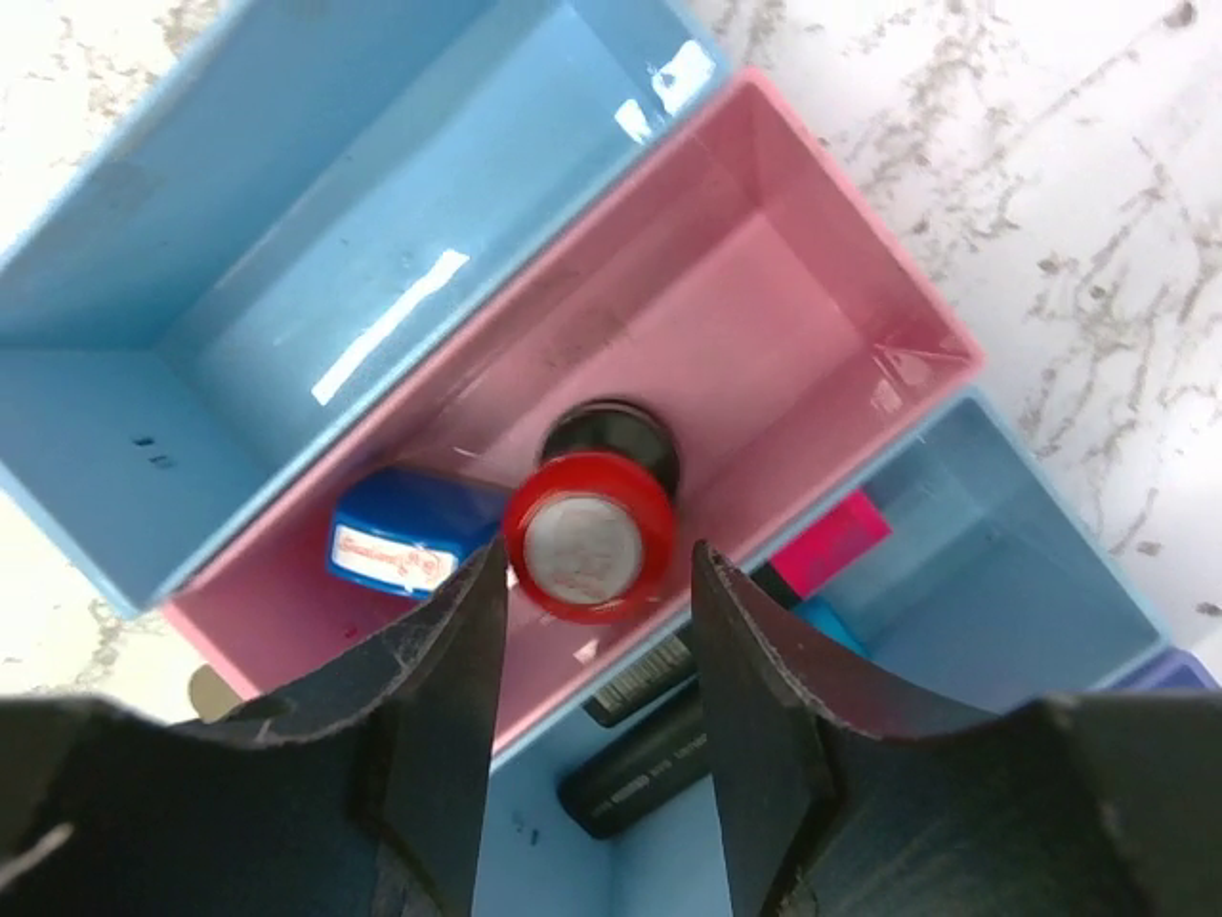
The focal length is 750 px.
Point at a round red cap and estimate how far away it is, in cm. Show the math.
Position in the image: (592, 516)
Edges: (560, 618), (615, 455)
Span in pixels = √((615 − 560)² + (618 − 455)²) = 172 px
Physical span ≈ 3.4 cm
Depth = focal length × physical span / span in pixels = 750 × 3.4 / 172 = 14.8 cm
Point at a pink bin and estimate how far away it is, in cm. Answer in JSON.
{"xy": [736, 297], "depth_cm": 21.2}
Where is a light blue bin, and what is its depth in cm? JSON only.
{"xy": [346, 170], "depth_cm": 21.0}
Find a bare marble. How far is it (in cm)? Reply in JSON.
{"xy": [1033, 144], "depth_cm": 20.5}
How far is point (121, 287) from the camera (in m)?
0.19
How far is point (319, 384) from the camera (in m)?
0.23
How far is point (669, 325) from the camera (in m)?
0.21
